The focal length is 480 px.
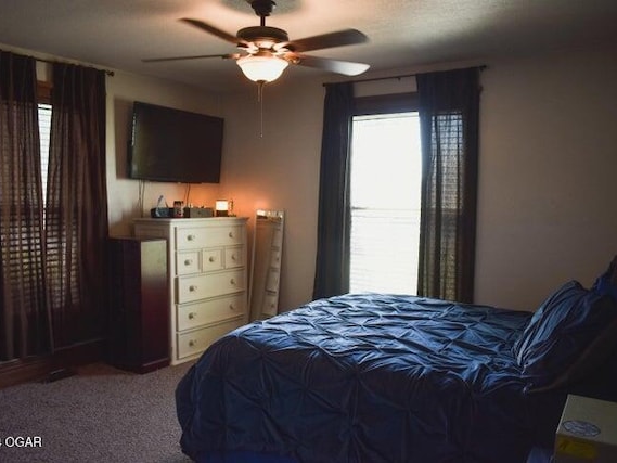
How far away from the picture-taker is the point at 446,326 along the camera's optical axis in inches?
102

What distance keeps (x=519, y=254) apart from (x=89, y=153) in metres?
3.43

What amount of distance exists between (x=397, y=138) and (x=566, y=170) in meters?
1.31

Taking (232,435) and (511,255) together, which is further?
(511,255)

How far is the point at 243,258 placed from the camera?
461 centimetres

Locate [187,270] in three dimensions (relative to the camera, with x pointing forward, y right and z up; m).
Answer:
(4.06, -1.02, -0.33)

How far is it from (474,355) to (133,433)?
1.94 metres

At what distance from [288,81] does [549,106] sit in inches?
87.6

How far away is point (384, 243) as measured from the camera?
4.16 m

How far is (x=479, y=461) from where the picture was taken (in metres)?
1.71

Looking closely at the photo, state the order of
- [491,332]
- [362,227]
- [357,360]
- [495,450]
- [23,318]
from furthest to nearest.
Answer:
[362,227] > [23,318] > [491,332] > [357,360] > [495,450]

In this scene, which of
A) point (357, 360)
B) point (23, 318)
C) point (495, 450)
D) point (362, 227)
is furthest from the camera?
point (362, 227)

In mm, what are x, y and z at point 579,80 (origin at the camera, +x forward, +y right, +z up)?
(3352, 1870, 1040)

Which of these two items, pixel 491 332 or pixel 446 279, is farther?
pixel 446 279

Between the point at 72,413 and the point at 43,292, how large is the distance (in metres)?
1.04

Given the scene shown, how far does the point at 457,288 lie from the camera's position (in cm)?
375

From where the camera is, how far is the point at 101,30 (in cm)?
312

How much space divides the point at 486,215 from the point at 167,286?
2579 millimetres

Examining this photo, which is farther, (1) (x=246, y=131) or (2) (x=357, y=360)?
(1) (x=246, y=131)

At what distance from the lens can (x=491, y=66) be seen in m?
3.64

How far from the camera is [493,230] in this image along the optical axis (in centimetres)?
367

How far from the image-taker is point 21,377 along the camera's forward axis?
11.5 feet

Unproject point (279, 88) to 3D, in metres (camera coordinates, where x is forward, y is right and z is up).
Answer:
(4.64, -0.28, 1.37)
